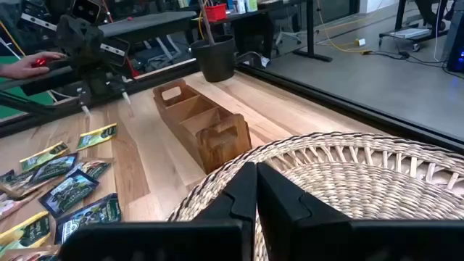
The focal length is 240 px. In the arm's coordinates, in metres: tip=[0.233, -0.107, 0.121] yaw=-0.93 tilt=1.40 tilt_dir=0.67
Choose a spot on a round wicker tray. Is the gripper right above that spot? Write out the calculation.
Round wicker tray: at (384, 177)
Spot straight below the gripper: below the picture
Gap right in the picture ≈ 0.129 m
Gap up in the picture ≈ 0.111 m
Picture right, in the arm's axes = (cos(yaw), sin(yaw)) = (cos(-0.93), sin(-0.93)) = (0.598, -0.802)
Picture up, in the arm's axes = (-sin(yaw), cos(yaw)) = (0.802, 0.598)
Move = gap right × picture right + gap up × picture up = 0.129 × (0.598, -0.802) + 0.111 × (0.802, 0.598) = (0.166, -0.037) m
Goal = tip + move = (0.233, -0.107) + (0.166, -0.037) = (0.399, -0.144) m
Length of the move = √(0.166² + (-0.037)²) = 0.170 m
Lined up (within 0.02 m)? 0.170 ≥ 0.02, so no
